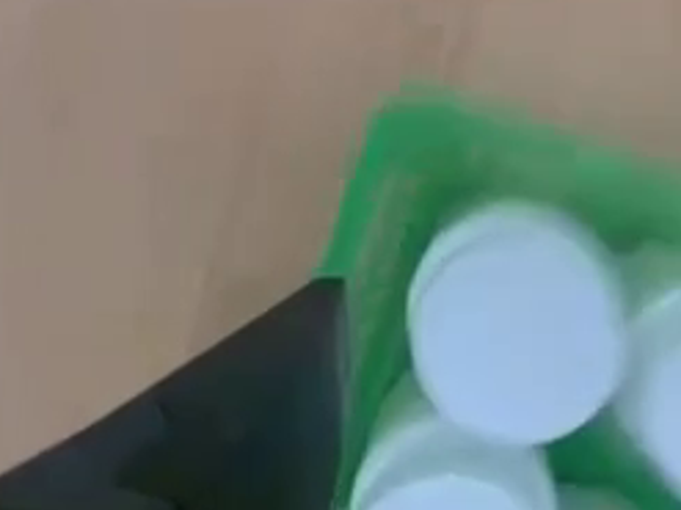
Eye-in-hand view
How far away from the viewer does the point at (654, 6) sit in centimeters? Approximately 20.7 cm.
Locate a capped bottle and estimate the distance from the camera (centimeters). (514, 326), 15.5 cm
